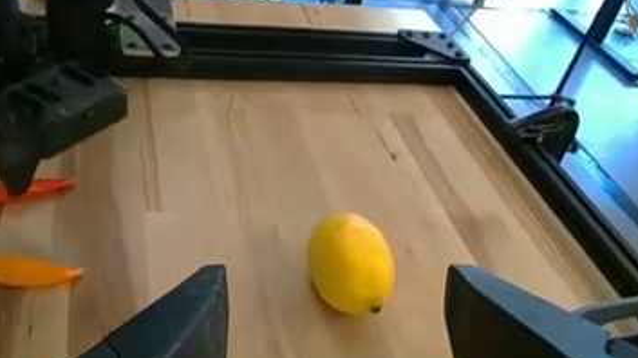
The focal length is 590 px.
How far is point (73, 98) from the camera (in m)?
0.263
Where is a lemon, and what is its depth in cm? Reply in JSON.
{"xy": [347, 250], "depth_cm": 33.9}
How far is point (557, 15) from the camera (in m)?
3.424
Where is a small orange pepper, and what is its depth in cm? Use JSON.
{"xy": [11, 270], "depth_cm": 32.6}
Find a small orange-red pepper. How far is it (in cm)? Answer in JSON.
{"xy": [42, 188], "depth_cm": 38.5}
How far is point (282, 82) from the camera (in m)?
0.555
